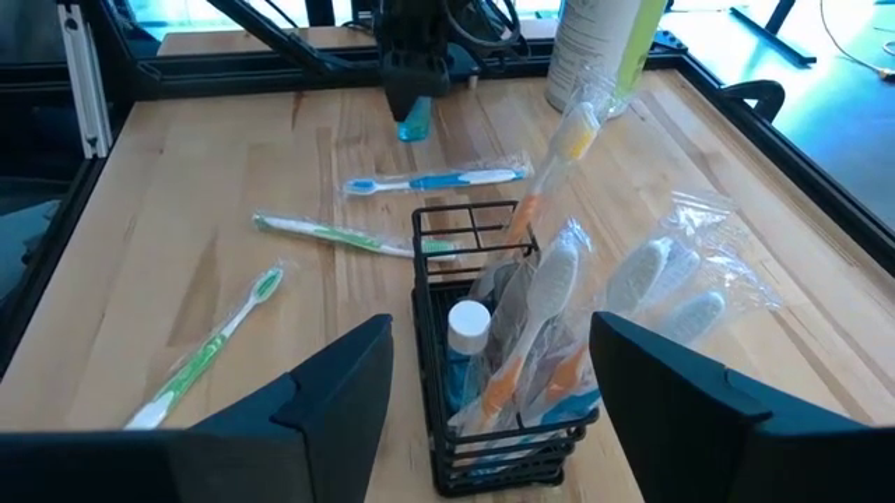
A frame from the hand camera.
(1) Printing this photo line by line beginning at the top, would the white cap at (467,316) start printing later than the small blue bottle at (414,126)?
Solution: yes
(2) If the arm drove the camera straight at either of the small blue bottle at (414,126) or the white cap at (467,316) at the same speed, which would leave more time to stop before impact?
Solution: the small blue bottle
